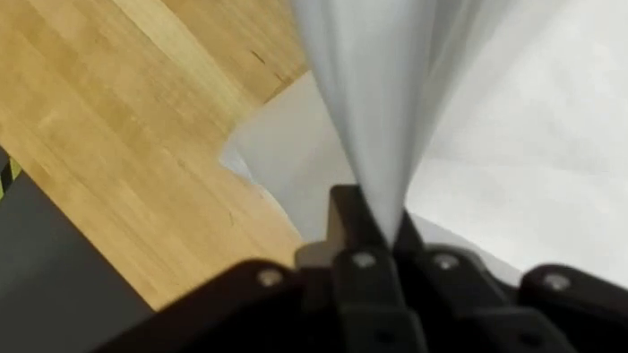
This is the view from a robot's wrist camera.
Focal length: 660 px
Report the depth value at the spot at pixel x=460, y=124.
Answer:
about 38.6 cm
The spot at pixel x=92, y=343 — depth?
Answer:
about 204.3 cm
Guess how far the spot at pixel x=284, y=55 is from the lens.
Answer:
about 41.6 cm
If I'm looking through this camera, how far away is the spot at pixel x=427, y=58?
Answer:
about 15.5 cm
